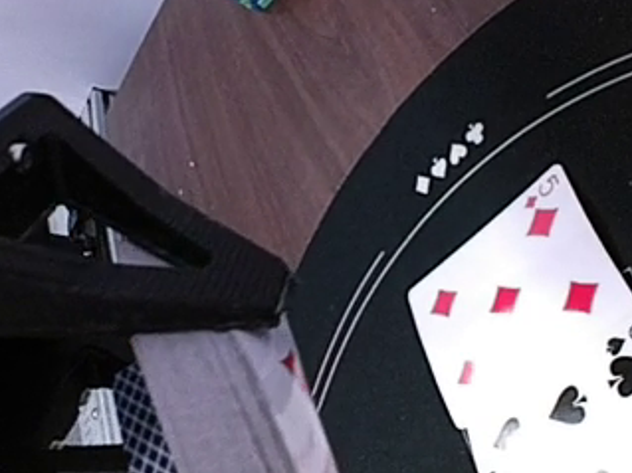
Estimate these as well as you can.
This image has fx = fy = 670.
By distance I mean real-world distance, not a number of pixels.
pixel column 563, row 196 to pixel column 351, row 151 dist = 4.9 in
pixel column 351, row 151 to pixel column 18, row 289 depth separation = 8.3 in
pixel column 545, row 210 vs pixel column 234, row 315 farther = pixel column 545, row 210
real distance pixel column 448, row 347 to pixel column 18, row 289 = 6.9 in
